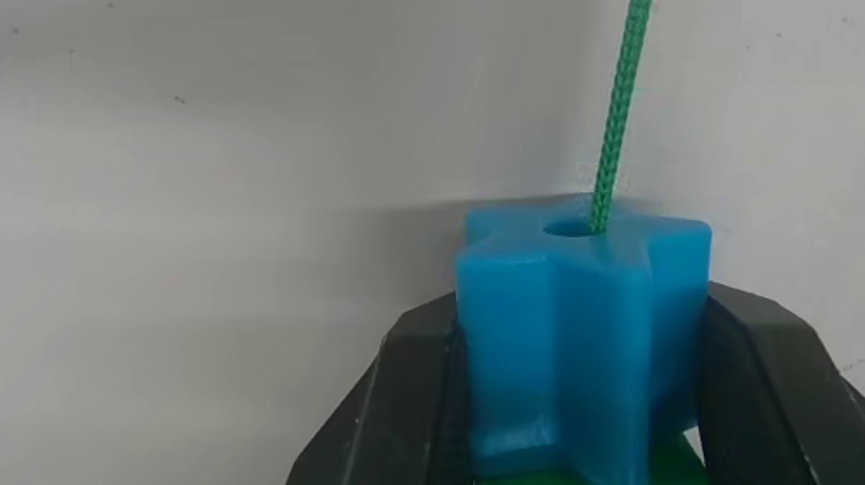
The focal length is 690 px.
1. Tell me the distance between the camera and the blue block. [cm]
7.7
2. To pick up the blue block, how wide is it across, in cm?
2.9
